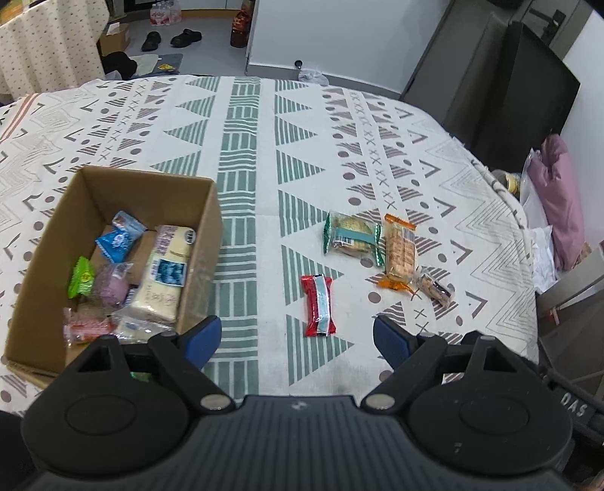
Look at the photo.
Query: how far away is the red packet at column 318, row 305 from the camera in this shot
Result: Its depth is about 284 millimeters.
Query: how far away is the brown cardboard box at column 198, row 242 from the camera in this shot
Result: Its depth is about 201 millimeters.
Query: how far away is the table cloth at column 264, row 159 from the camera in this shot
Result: Its depth is about 392 millimeters.
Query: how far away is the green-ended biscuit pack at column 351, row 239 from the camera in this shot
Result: Its depth is about 330 millimeters.
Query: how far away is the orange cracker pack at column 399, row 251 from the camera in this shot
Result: Its depth is about 333 millimeters.
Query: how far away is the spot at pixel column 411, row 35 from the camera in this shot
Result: Its depth is about 1073 millimeters.
